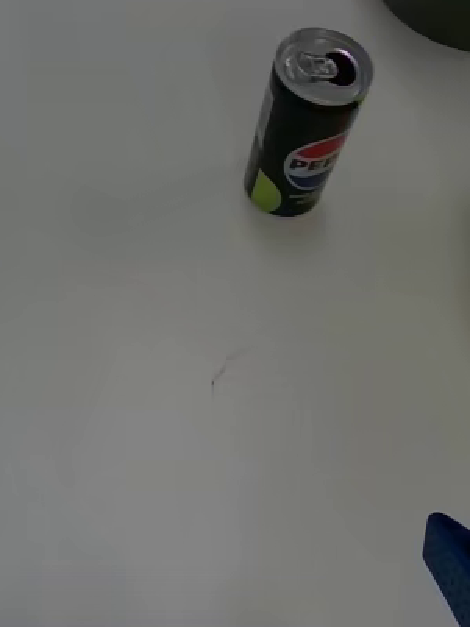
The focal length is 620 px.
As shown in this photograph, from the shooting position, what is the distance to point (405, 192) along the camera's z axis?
43.4 cm

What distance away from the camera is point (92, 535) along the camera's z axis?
298 millimetres

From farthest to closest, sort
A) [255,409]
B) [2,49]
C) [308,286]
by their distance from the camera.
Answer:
[2,49] > [308,286] > [255,409]

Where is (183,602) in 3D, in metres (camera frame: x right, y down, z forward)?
(-0.025, 0.144, 0.293)

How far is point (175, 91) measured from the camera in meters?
0.433

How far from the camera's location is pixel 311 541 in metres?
0.319

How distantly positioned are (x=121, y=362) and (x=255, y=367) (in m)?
0.077

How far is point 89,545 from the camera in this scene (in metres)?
0.296

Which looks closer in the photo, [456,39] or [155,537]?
[155,537]

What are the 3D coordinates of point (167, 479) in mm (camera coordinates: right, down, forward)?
(-35, 88, 317)

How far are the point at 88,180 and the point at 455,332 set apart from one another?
0.248 meters

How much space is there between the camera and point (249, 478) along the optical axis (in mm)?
327

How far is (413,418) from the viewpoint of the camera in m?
0.362

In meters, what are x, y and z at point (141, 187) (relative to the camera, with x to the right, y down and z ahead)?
(-0.060, -0.079, 0.393)

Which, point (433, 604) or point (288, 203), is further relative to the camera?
point (288, 203)

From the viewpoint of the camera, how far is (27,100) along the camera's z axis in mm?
406

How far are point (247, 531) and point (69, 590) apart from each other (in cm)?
9.5

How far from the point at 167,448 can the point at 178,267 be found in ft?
0.365

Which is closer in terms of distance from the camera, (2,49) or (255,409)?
(255,409)

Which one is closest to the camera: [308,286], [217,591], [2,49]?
[217,591]

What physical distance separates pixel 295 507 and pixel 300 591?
43 millimetres

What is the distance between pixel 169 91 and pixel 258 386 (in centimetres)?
21.8

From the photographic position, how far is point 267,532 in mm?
316
